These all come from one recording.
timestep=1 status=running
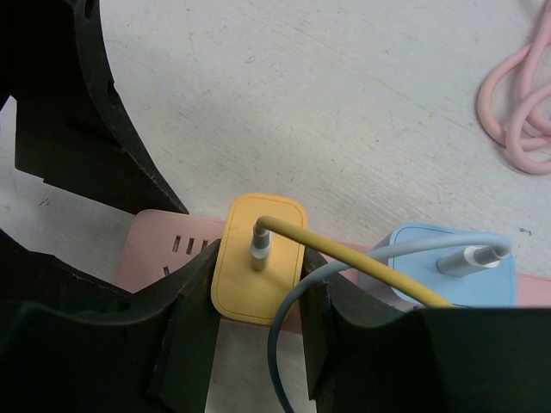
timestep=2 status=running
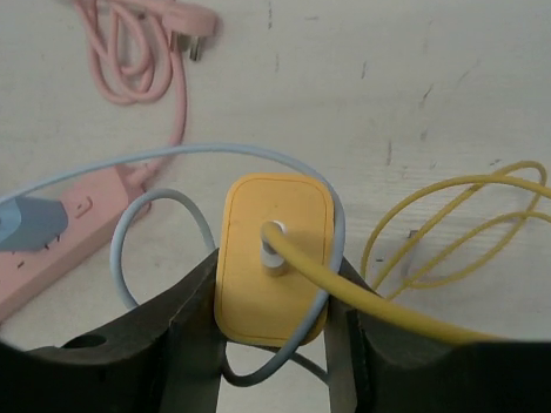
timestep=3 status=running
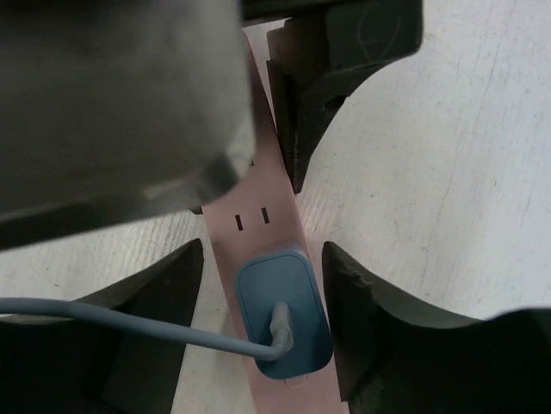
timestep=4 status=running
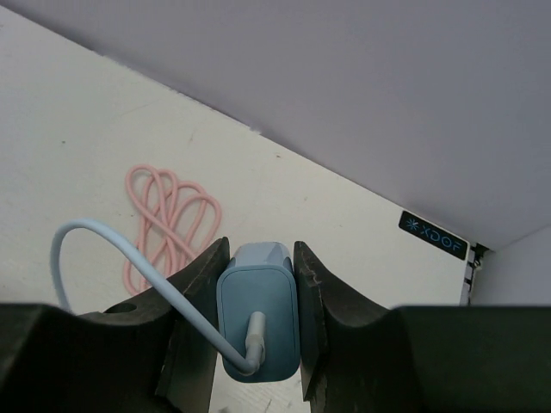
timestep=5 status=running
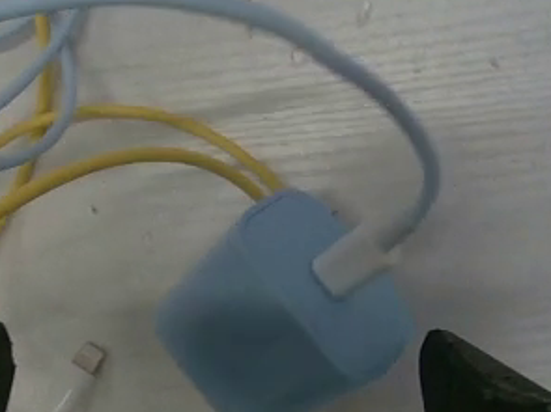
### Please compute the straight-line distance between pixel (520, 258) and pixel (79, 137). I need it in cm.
11.4 centimetres

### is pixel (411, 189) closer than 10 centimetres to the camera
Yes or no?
No

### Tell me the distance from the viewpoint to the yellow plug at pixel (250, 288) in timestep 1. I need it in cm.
10.7 centimetres

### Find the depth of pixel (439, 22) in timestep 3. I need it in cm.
19.2 centimetres

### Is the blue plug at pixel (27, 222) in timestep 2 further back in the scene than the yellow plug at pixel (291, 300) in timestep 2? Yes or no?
Yes

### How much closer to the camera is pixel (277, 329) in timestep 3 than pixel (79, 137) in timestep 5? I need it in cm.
9.1 centimetres

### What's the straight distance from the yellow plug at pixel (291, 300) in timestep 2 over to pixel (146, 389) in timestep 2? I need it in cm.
5.2 centimetres

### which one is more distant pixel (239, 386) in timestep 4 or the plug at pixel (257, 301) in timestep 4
Pixel (239, 386) in timestep 4

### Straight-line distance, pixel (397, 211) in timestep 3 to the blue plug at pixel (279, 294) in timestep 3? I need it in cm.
10.1 centimetres

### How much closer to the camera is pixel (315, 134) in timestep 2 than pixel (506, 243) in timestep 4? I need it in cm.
18.4 centimetres

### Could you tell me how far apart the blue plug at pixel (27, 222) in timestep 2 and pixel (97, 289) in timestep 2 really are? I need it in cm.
7.9 centimetres

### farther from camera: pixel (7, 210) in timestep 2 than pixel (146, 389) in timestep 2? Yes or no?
Yes

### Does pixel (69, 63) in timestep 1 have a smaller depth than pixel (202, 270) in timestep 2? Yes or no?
Yes

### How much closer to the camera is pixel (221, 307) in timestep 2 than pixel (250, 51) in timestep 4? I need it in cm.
31.9 centimetres

